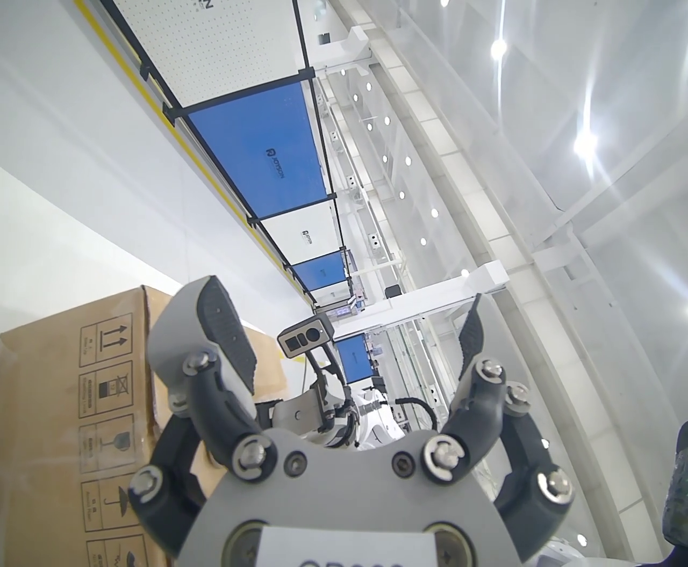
Query: In the actual world, point (x=593, y=32) is how far from the white sticker at pixel (x=345, y=548)?
A) 38 ft B) 26 ft C) 17 ft
Result: C) 17 ft
Query: What's the z-distance of point (x=593, y=32) from the camera?
A) 5 ft B) 16 ft C) 9 ft
Result: C) 9 ft
Query: At what distance from the camera does point (x=452, y=98) appear?
A) 17 ft B) 78 ft C) 37 ft D) 165 ft
Result: A) 17 ft
Query: how far away is point (x=325, y=105) from the camera in this shot
A) 11 ft B) 22 ft
Result: B) 22 ft
Query: need distance point (x=325, y=105) to point (x=452, y=98)
A) 11 ft B) 23 ft C) 3 ft D) 5 ft
Result: A) 11 ft
Query: Give me the depth of point (x=255, y=98).
A) 11 ft B) 6 ft
Result: B) 6 ft
Query: How far do you reckon point (x=255, y=98) is from point (x=212, y=430)?
A) 4 ft B) 36 ft C) 17 ft D) 8 ft
Result: D) 8 ft
Query: What is the range offset of point (x=387, y=26) behind point (x=158, y=418)?
A) 11 ft B) 34 ft C) 6 ft D) 19 ft
Result: D) 19 ft
